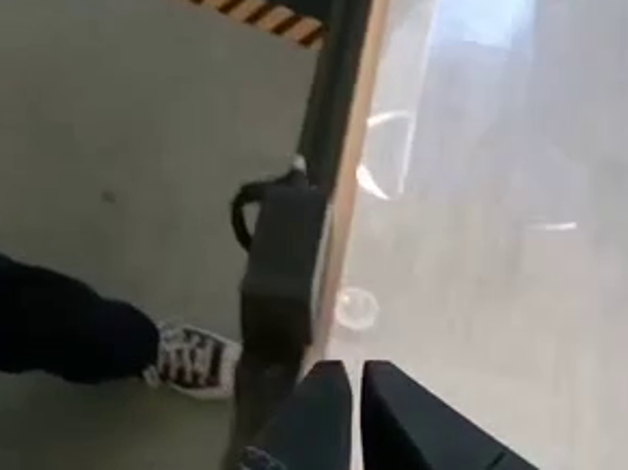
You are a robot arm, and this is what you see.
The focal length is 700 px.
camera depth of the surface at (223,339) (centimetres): 109.2
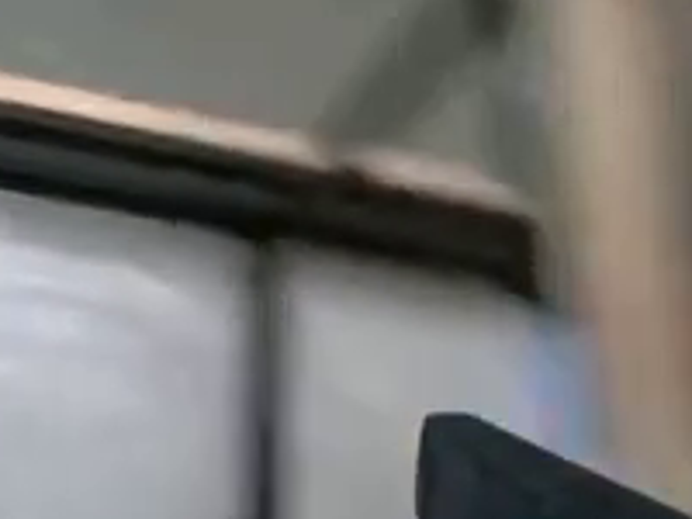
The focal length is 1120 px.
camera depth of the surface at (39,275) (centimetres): 33.6
